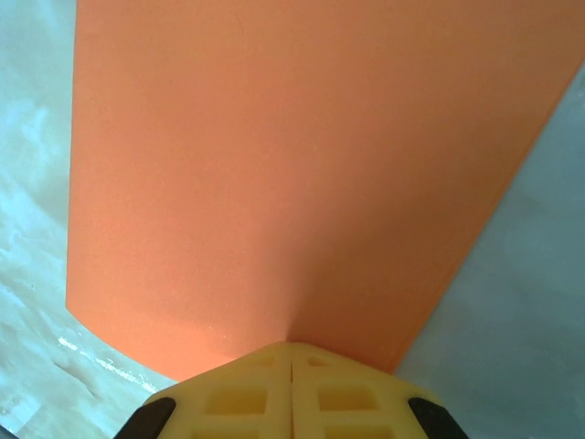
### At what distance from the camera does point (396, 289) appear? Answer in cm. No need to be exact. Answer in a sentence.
Along the camera's viewing axis, point (396, 289) is 7 cm out.

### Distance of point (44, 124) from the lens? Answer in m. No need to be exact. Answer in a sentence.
In this image, the depth of point (44, 124) is roughly 0.10 m.

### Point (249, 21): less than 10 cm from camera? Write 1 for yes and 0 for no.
1

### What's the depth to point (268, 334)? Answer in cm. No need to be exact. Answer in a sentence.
The camera sees point (268, 334) at a depth of 9 cm.

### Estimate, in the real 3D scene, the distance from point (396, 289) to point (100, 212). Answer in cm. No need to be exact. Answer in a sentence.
The real-world distance between point (396, 289) and point (100, 212) is approximately 8 cm.

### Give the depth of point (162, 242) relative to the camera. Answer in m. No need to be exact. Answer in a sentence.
In this image, the depth of point (162, 242) is roughly 0.09 m.

